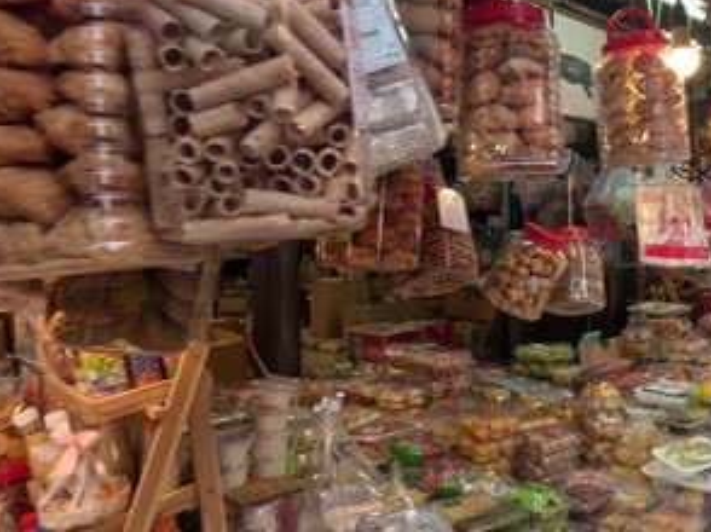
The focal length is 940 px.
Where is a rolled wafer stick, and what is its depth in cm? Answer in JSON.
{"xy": [240, 83], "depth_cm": 62.7}
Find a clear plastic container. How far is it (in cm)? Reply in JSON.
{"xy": [247, 83], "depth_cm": 62.8}
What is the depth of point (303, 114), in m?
0.647
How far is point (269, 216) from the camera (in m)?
0.644
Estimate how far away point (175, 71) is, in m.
0.631
